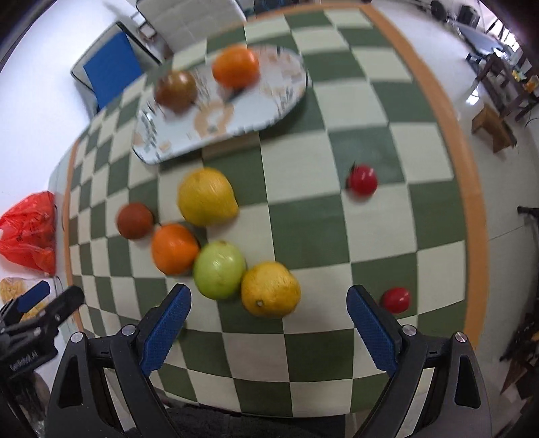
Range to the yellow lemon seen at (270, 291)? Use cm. Approximately 17.3 cm.
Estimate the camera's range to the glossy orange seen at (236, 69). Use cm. That's 19.7 cm.
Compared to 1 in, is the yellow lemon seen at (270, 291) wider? yes
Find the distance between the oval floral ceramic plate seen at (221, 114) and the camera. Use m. About 0.241 m from the camera.
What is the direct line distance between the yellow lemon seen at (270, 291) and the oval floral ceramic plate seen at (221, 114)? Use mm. I get 225 mm.
